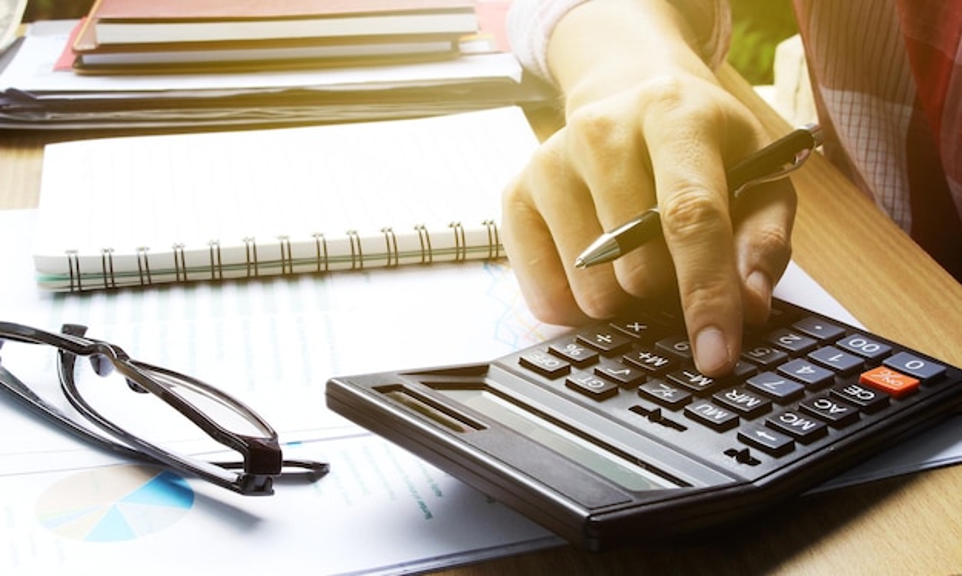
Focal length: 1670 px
Input: What is the range offset of the notebook spiral binding at (286, 257) behind the calculator keypad at (746, 401)? Round it.
Output: 0.13 m, approximately.
Input: Report the depth value at the pen clip. Round it.
Output: It's 0.62 m away.
Input: Report the depth value at the ballpoint pen. Round it.
Output: Depth: 0.60 m.
Input: Which sits further from the lens, pixel (77, 209) or pixel (798, 393)?
Output: Pixel (77, 209) is further away.
